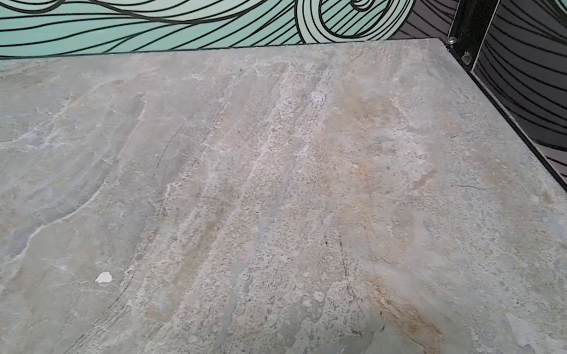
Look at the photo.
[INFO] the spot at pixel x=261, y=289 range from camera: 207 mm
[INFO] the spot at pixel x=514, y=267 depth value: 223 mm
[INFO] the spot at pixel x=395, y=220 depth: 248 mm
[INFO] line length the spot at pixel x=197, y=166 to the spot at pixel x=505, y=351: 231 mm
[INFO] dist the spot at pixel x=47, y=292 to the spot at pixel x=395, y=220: 217 mm
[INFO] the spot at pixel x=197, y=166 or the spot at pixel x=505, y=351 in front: the spot at pixel x=505, y=351
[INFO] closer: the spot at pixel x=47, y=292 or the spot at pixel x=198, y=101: the spot at pixel x=47, y=292
